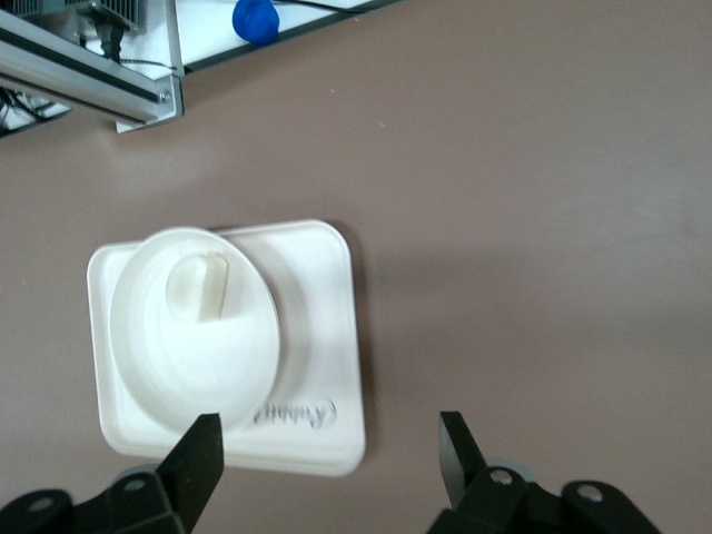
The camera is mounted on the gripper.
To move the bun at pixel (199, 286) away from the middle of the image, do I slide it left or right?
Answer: left
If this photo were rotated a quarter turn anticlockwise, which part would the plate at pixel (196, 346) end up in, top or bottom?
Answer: bottom
